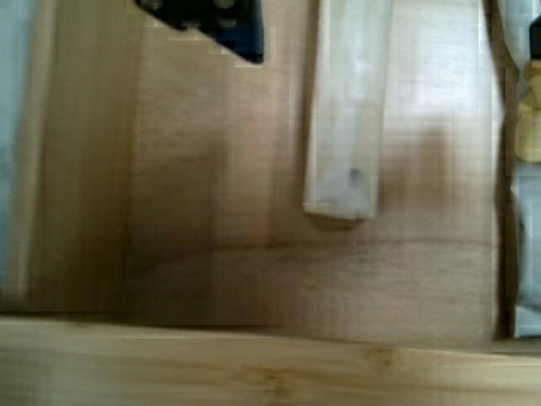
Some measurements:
Q1. Pixel (445, 352) and pixel (178, 46): which one is nearer to the camera?
A1. pixel (445, 352)

Q2. Let me know whether pixel (180, 168) is farther from the camera than 7 in. (yes/no)
A2. yes

Q3. Compute the depth of pixel (536, 227) in camera coordinates. I need it in inches. Roughly is fine. Leave out the unit.
A3. 9

